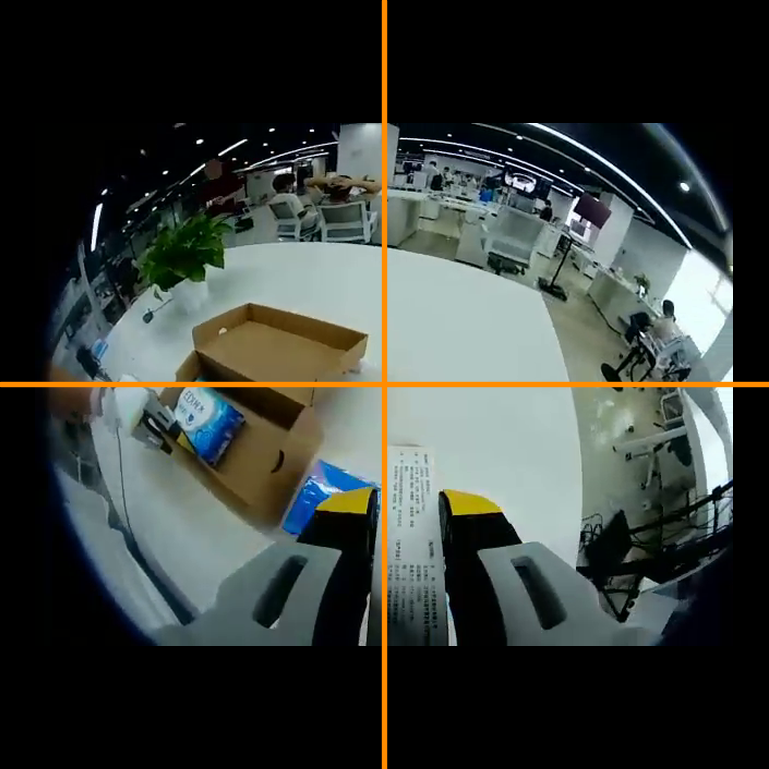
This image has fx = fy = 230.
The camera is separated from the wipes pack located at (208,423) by 0.255m.
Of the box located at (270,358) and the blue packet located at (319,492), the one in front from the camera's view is the blue packet.
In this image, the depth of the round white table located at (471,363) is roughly 0.436m.
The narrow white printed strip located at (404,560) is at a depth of 0.070m.
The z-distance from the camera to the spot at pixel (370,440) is 0.327m.
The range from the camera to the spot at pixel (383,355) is 0.426m.
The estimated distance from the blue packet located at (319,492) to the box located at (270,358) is 0.220m.
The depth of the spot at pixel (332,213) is 1.635m.
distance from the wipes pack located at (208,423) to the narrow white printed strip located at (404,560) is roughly 0.343m
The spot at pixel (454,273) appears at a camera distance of 0.675m.
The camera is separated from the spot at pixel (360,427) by 0.338m.
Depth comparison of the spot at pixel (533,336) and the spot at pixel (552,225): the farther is the spot at pixel (552,225).
